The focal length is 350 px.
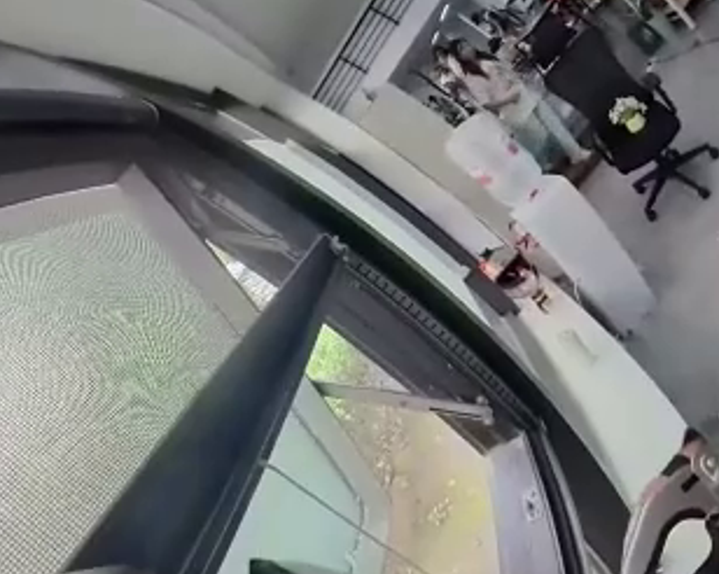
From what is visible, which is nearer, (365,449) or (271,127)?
(365,449)

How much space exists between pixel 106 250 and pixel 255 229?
22.2cm

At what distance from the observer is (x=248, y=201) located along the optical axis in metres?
0.517

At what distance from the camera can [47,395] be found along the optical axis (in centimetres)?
21.8

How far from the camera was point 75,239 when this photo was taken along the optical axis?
353 mm

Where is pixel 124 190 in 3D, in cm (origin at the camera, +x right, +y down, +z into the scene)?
(-34.4, -17.6, 48.3)

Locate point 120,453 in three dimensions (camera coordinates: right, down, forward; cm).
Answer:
(-22.0, 15.4, 25.4)

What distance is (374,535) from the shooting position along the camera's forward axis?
22.25 inches

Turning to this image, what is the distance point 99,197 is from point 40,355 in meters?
0.296

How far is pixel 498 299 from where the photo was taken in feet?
7.674

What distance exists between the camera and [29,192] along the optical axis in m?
0.300

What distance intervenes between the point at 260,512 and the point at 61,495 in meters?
0.268

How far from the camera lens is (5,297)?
0.229 metres

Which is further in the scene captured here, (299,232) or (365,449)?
(365,449)

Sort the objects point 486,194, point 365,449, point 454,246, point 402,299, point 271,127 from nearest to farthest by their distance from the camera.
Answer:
point 402,299
point 365,449
point 271,127
point 454,246
point 486,194

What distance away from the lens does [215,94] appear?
2056mm

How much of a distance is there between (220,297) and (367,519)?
497 millimetres

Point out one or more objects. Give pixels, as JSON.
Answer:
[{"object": "slim black bottom bar", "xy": [248, 395]}]
